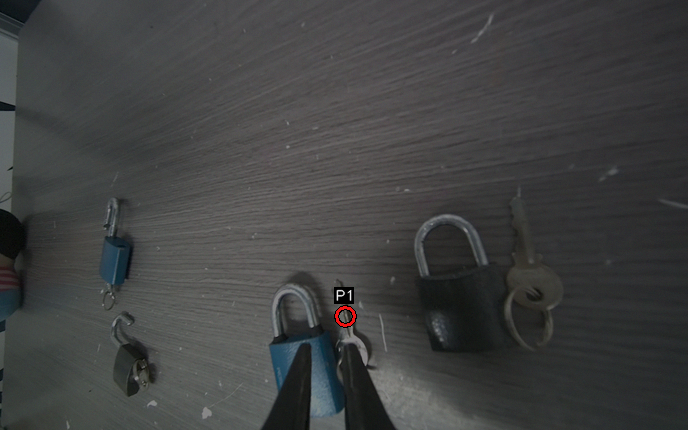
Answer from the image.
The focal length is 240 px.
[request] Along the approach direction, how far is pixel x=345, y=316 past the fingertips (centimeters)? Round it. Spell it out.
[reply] three centimetres
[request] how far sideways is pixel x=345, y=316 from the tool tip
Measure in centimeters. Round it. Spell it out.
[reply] one centimetre to the right
